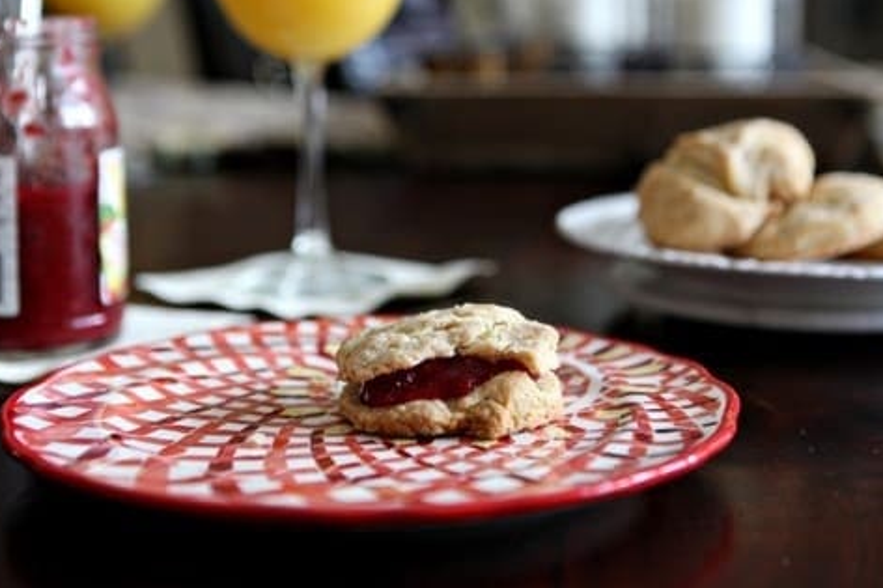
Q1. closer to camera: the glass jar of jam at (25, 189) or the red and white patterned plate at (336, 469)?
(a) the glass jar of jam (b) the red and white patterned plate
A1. (b)

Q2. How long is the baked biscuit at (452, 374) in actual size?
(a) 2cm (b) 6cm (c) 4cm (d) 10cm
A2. (b)

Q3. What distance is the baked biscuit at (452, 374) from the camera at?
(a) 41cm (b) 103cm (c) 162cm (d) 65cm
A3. (d)

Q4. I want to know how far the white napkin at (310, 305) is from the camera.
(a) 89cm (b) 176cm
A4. (a)

